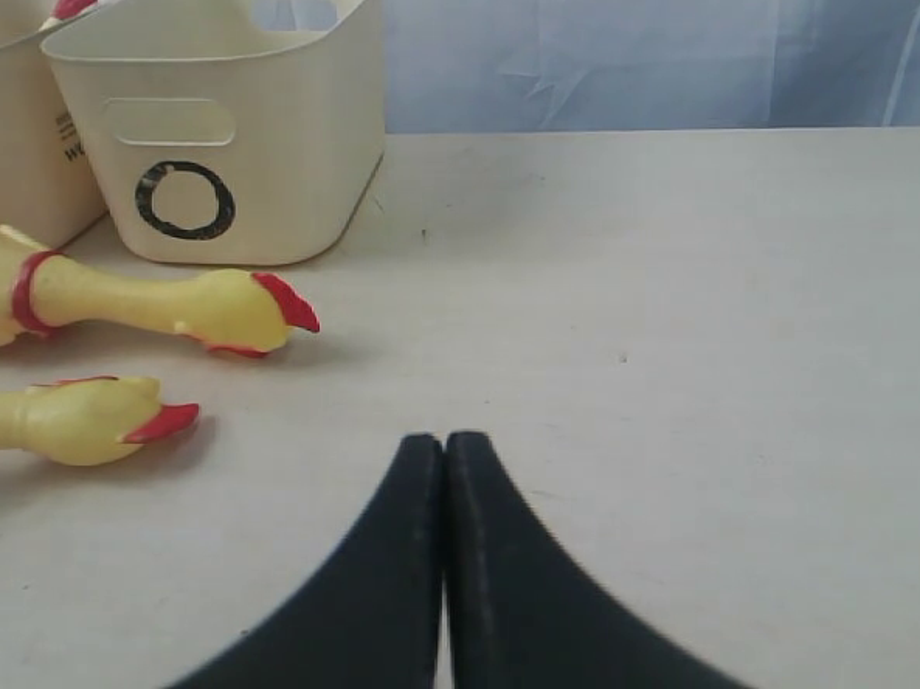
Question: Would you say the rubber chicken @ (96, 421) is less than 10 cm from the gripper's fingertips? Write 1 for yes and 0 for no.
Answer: 0

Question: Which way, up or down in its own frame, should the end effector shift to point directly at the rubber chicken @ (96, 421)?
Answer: down

